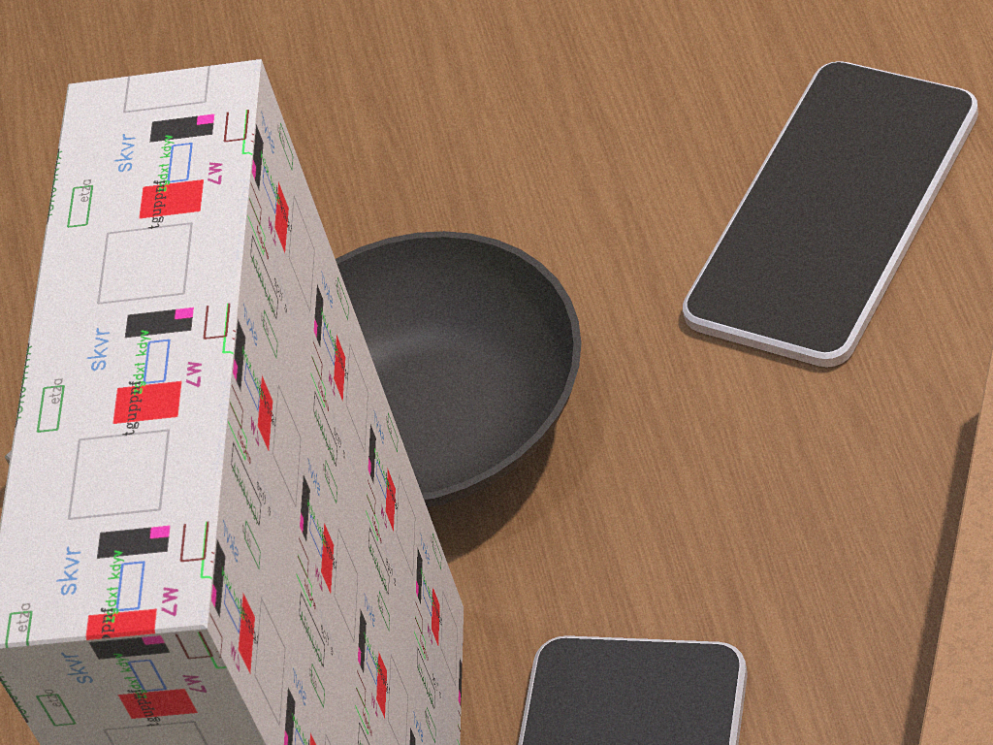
What is the Euclidean distance between the phone at [831, 213] and pixel [488, 715]? A rough figure will do. 10 inches
What is the Euclidean distance between pixel [338, 7] and pixel [745, 654]? A rough figure will do. 16 inches
What is the Euclidean distance between pixel [305, 497] and pixel [582, 62]? A rough figure will do. 17 inches
What is the Euclidean distance between pixel [842, 313] and pixel [961, 391]? A rough figure will do. 2 inches
How much farther from the camera is pixel [582, 62] than pixel [745, 654]? A rough figure will do. 8 inches
